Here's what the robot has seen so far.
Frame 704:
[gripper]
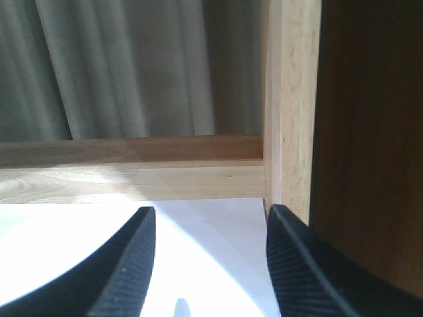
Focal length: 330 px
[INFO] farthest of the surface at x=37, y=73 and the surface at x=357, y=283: surface at x=37, y=73
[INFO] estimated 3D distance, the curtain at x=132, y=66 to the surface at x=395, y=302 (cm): 60.6
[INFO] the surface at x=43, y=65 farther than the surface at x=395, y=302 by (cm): 55.0
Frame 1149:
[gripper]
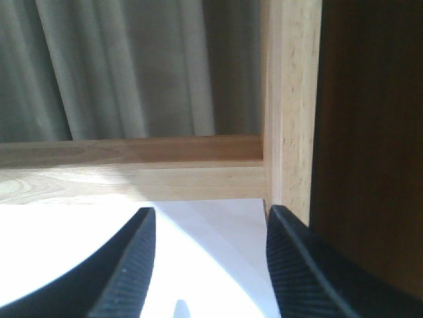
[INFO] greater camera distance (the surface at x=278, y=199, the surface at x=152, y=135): surface at x=152, y=135
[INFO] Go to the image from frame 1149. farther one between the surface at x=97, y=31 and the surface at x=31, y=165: surface at x=97, y=31
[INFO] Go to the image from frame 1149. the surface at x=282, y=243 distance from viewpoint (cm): 9.5
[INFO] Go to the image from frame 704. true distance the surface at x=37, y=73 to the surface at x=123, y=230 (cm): 62.6
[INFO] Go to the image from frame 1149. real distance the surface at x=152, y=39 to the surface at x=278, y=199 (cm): 49.0
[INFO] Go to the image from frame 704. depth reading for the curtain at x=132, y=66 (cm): 61.0
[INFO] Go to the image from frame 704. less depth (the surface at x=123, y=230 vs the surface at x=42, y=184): surface at x=123, y=230
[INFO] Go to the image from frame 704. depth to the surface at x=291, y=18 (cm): 13.3
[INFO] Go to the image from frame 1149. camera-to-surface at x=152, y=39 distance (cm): 60.2
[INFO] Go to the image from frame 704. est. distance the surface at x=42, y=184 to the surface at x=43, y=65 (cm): 32.7
